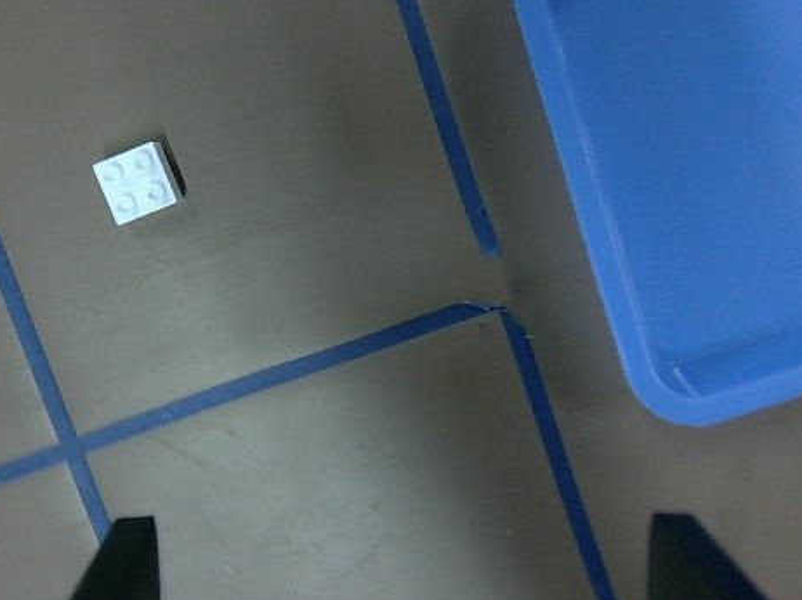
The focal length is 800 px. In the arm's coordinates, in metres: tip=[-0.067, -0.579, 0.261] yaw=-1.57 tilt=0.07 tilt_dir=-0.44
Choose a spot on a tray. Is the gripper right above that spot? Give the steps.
Tray: pixel (688, 401)
Spot straight below the gripper: (358, 322)
Error right in the image ≈ 0.158 m
Error up in the image ≈ -0.037 m
Image right, in the arm's axes = (cos(yaw), sin(yaw)) = (cos(-1.57), sin(-1.57)) = (0.001, -1.000)
Image up, in the arm's axes = (-sin(yaw), cos(yaw)) = (1.000, 0.001)
Move = error right × image right + error up × image up = 0.158 × (0.001, -1.000) + (-0.037) × (1.000, 0.001) = (-0.037, -0.158) m
New position = tip + move = (-0.067, -0.579) + (-0.037, -0.158) = (-0.104, -0.737) m
Distance to move = √((-0.037)² + (-0.158)²) = 0.162 m
Lined up (within 0.02 m)? 0.162 ≥ 0.02, so no
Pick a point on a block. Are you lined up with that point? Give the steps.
Block: pixel (139, 186)
Spot straight below the gripper: (358, 322)
Error right in the image ≈ -0.108 m
Error up in the image ≈ 0.072 m
Image right, in the arm's axes = (cos(yaw), sin(yaw)) = (cos(-1.57), sin(-1.57)) = (0.001, -1.000)
Image up, in the arm's axes = (-sin(yaw), cos(yaw)) = (1.000, 0.001)
Move = error right × image right + error up × image up = -0.108 × (0.001, -1.000) + 0.072 × (1.000, 0.001) = (0.072, 0.108) m
New position = tip + move = (-0.067, -0.579) + (0.072, 0.108) = (0.005, -0.471) m
Distance to move = √(0.072² + 0.108²) = 0.130 m
Lined up (within 0.02 m)? 0.130 ≥ 0.02, so no
